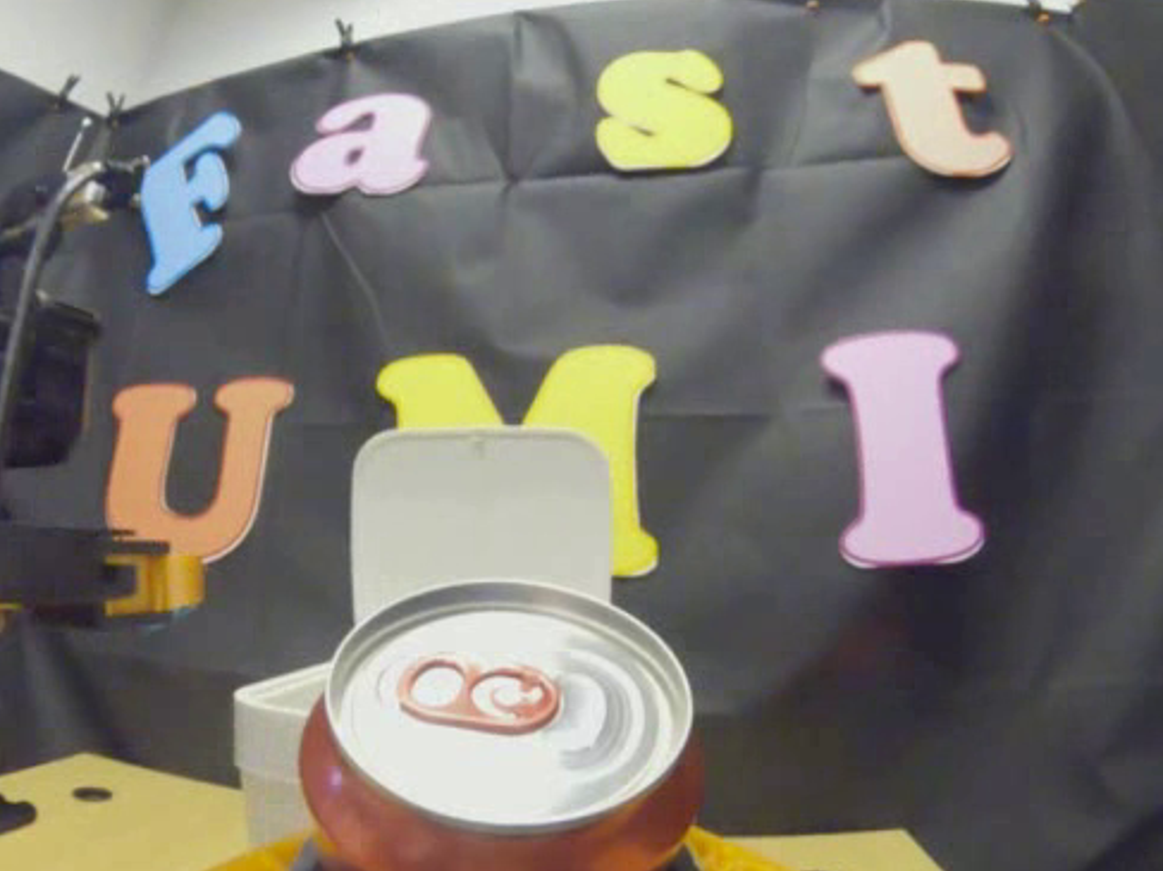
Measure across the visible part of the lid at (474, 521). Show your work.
Physical size ≈ 18.9 cm
Edges: (351, 525), (609, 517)
Size in pixels = √((609 − 351)² + (525 − 517)²) = 258 px
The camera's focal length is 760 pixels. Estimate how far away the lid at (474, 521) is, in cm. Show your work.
Depth = focal length × physical size ÷ size in pixels = 760 × 18.9 ÷ 258 = 55.7 cm
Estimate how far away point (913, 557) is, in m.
0.751
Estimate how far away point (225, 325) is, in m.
1.057
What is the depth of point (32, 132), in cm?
112.6
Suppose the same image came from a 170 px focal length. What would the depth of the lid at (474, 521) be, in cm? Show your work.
Depth = focal length × physical size ÷ size in pixels = 170 × 18.9 ÷ 258 = 12.5 cm
